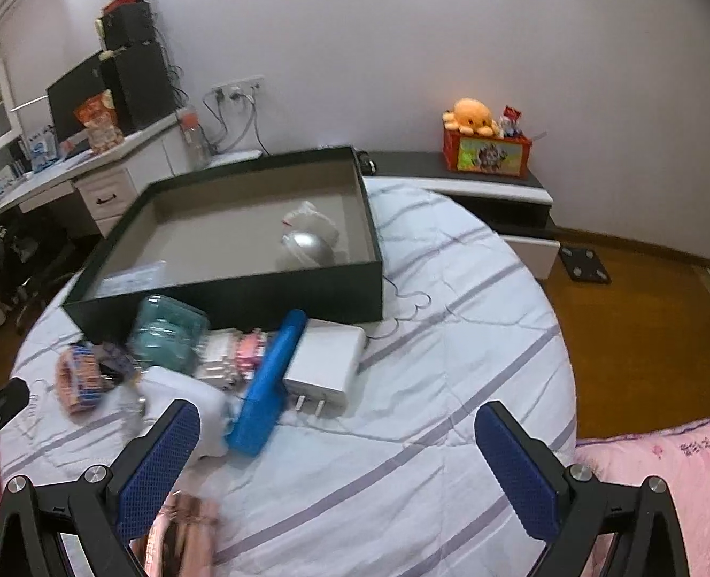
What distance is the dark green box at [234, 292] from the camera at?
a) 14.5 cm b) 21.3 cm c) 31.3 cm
b
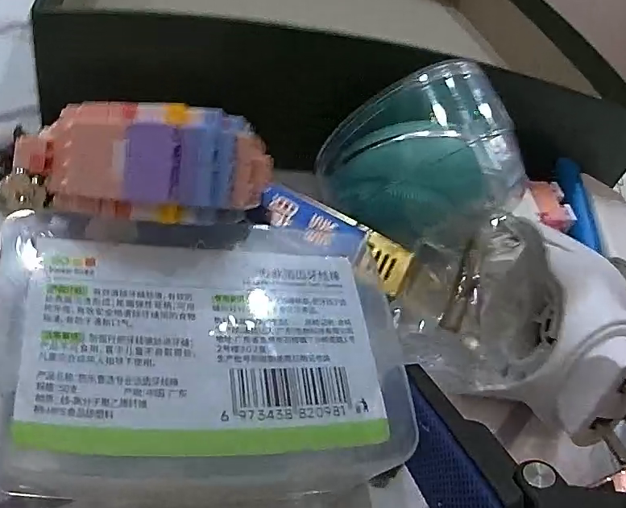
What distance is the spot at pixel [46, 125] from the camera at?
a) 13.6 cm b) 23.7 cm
a
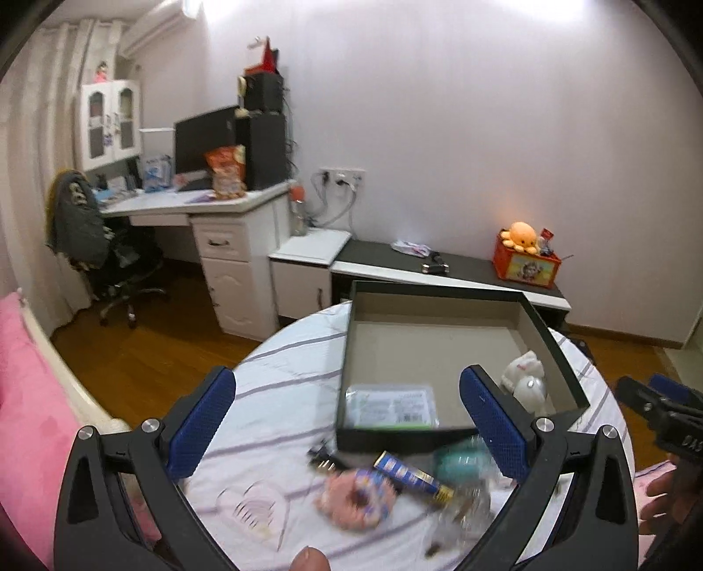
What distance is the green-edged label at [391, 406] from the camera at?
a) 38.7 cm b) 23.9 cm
b
